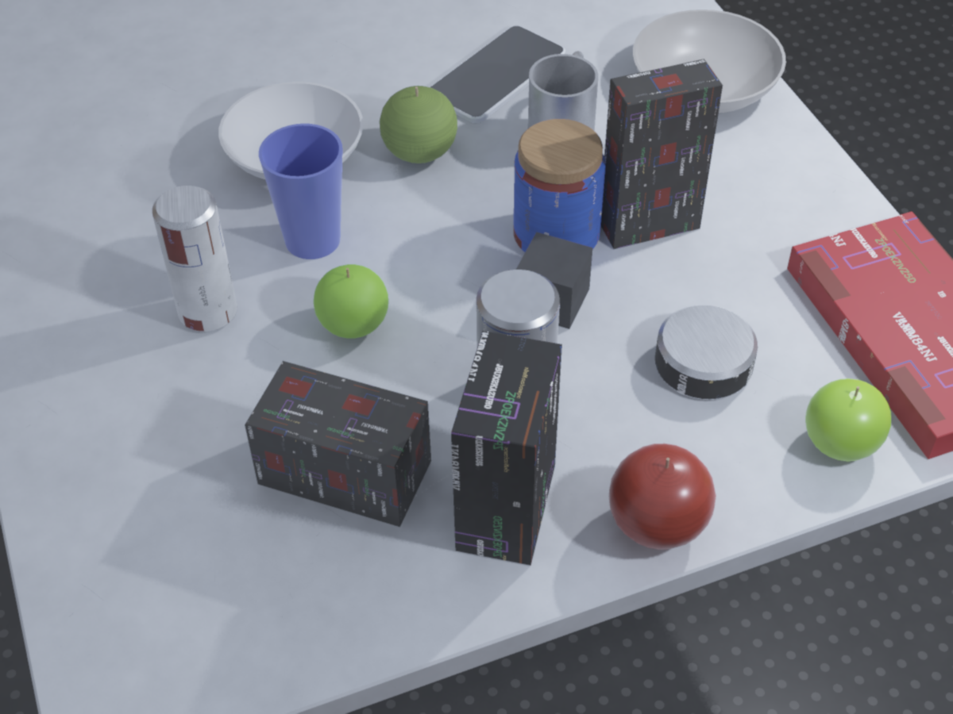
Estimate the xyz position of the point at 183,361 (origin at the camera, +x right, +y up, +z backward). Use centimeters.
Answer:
(-25.7, -0.4, -120.7)

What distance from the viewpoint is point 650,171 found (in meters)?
1.23

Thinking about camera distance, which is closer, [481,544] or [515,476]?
[515,476]

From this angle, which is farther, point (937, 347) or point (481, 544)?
point (937, 347)

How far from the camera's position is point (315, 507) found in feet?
3.62

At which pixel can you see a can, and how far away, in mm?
[705, 352], 1162 mm

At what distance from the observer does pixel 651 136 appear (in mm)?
1198

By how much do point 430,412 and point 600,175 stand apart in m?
0.26

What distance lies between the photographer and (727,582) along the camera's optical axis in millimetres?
1807

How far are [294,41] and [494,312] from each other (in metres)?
0.57

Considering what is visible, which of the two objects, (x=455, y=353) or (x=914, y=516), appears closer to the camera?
(x=455, y=353)

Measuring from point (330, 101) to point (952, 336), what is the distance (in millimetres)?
645

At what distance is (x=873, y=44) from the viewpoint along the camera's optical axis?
2560 mm

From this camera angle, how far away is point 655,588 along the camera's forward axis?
3.474 ft

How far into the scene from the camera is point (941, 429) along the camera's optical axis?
3.647ft

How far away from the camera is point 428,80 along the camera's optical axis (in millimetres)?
1461

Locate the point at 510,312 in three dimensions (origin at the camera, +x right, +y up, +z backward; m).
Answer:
(0.026, 0.035, -1.076)

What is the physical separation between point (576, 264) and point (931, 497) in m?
0.35
